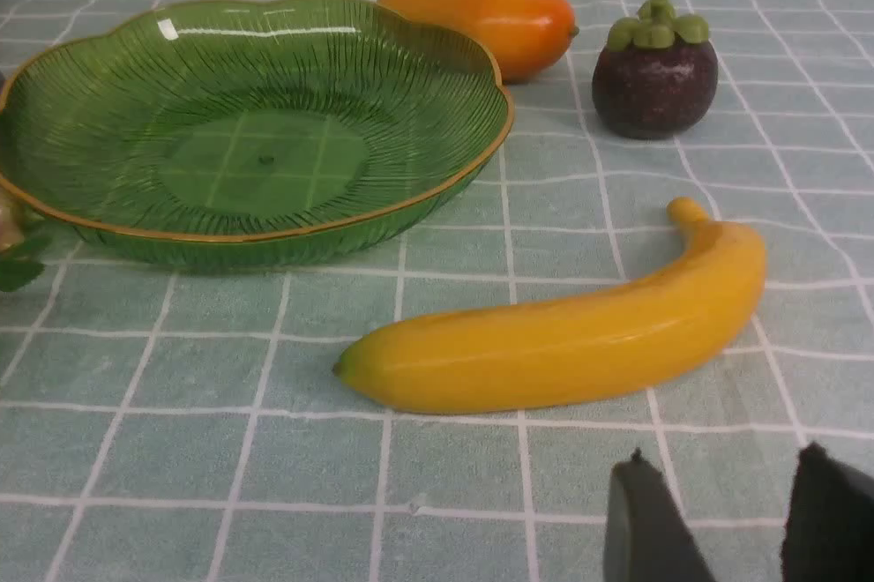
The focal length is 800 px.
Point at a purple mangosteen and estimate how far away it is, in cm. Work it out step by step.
Position in the image: (653, 75)
Edges: (601, 51), (715, 89)
Size in pixels = √((715 - 601)² + (89 - 51)²) = 120 px
Actual size ≈ 6.1 cm
Depth = focal length × actual size / size in pixels = 800 × 6.1 / 120 = 40.7 cm
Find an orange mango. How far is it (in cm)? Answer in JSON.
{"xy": [504, 31], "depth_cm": 44.8}
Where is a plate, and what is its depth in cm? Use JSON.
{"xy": [257, 155], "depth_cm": 41.7}
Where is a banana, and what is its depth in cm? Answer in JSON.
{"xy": [565, 340], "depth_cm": 27.0}
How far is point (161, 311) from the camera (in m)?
0.329
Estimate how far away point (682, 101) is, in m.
0.410
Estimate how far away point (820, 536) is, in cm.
9.8
